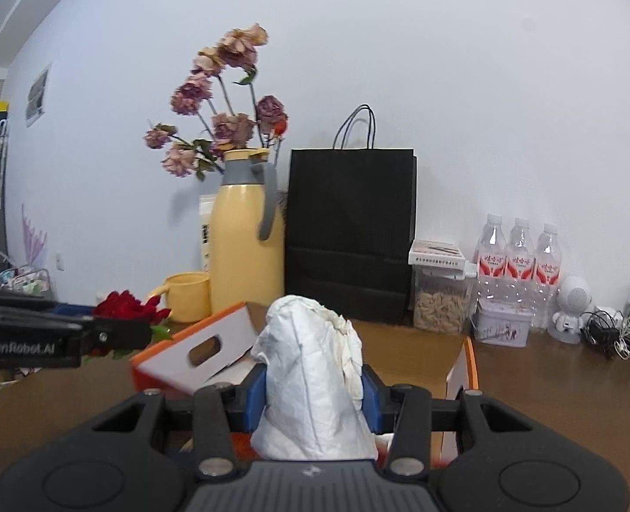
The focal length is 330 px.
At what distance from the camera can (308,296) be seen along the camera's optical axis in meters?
0.662

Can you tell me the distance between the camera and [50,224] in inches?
50.63

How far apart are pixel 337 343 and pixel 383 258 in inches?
18.97

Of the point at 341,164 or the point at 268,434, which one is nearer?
the point at 268,434

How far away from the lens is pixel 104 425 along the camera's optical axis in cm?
6.2

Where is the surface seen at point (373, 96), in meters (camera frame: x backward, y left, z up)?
(-0.656, -0.128, 0.358)

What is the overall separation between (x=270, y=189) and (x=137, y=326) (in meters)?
0.375

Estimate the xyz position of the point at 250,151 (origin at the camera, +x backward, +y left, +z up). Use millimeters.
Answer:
(-527, 109, 180)

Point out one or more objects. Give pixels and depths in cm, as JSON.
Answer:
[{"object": "crumpled white bag", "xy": [313, 382], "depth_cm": 10.9}]

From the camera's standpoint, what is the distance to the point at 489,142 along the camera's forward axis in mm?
581

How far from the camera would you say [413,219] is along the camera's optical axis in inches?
22.61

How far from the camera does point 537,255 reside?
547 millimetres

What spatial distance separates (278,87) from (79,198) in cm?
102.0

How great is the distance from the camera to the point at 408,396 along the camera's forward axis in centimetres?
8.6

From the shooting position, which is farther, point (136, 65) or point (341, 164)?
point (136, 65)

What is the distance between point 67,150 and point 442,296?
5.268 feet

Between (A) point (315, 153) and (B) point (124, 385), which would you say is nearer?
(B) point (124, 385)

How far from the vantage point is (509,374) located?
40.2cm
